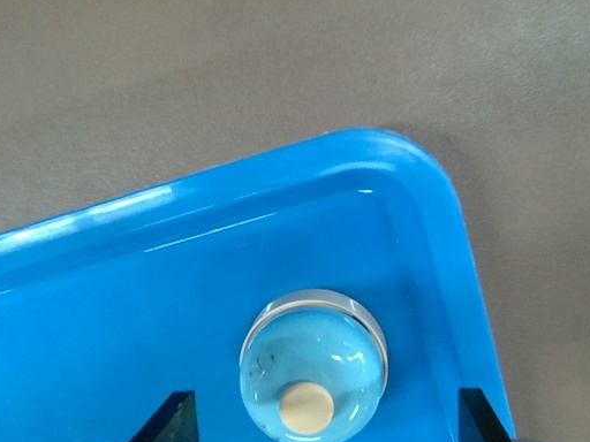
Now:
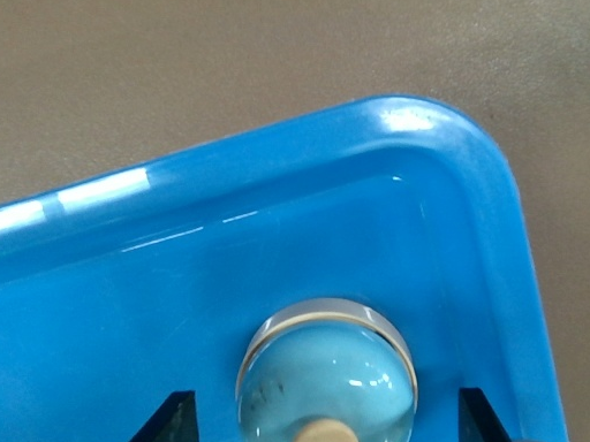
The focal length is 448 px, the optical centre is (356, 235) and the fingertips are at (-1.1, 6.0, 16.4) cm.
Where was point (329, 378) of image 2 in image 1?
[311, 350]
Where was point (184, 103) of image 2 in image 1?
[198, 130]
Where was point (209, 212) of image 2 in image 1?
[218, 219]
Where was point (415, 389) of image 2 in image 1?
[387, 365]
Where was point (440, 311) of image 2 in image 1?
[408, 300]
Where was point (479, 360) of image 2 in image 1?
[439, 341]
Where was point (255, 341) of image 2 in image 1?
[255, 323]
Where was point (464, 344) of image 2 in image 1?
[428, 328]
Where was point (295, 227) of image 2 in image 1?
[288, 230]
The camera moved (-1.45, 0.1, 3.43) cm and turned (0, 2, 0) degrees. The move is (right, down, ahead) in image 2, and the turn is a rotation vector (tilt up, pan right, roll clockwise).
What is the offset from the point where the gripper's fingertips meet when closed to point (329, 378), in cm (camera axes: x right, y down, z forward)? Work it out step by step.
Same point in image 1: (311, 350)
Lens distortion: small
Corrected for the turn = (311, 350) rotated by (0, -2, 0) degrees = (295, 350)
Shift in x = 295 − 329 = -34 px
Pixels from centre = 295 − 356 = -61 px
Depth = (focal length × move right − pixels from centre × move ahead) ÷ shift = (448 × (-1.45) − (-61) × 3.43) ÷ (-34) = (-649.6 − (-209.23)) ÷ (-34) = -440.37 ÷ (-34) = 13.0 cm
Right of the camera = (x − centre x) × depth ÷ focal length = (329 − 356) × 13.0 ÷ 448 = -0.8 cm
Down from the camera = (y − centre y) × depth ÷ focal length = (378 − 235) × 13.0 ÷ 448 = 4.1 cm
Offset = (right, down, depth) − fingertips = (-0.8, 4.1, 13.0) − (-1.1, 6.0, 16.4) = (0.3, -1.9, -3.4) cm
Between the fingers? no
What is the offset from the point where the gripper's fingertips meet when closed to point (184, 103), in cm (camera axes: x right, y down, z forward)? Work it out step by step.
Same point in image 1: (198, 130)
Lens distortion: small
Corrected for the turn = (198, 130) rotated by (0, -2, 0) degrees = (180, 129)
Shift in y = 129 − 103 = 26 px
Pixels from centre = 129 − 235 = -106 px
Depth = (focal length × move down − pixels from centre × move ahead) ÷ shift = (448 × 0.1 − (-106) × 3.43) ÷ 26 = (44.8 − (-363.58)) ÷ 26 = 408.38 ÷ 26 = 15.7 cm
Right of the camera = (x − centre x) × depth ÷ focal length = (184 − 356) × 15.7 ÷ 448 = -6.0 cm
Down from the camera = (y − centre y) × depth ÷ focal length = (103 − 235) × 15.7 ÷ 448 = -4.6 cm
Offset = (right, down, depth) − fingertips = (-6.0, -4.6, 15.7) − (-1.1, 6.0, 16.4) = (-4.9, -10.6, -0.7) cm
Between the fingers? no
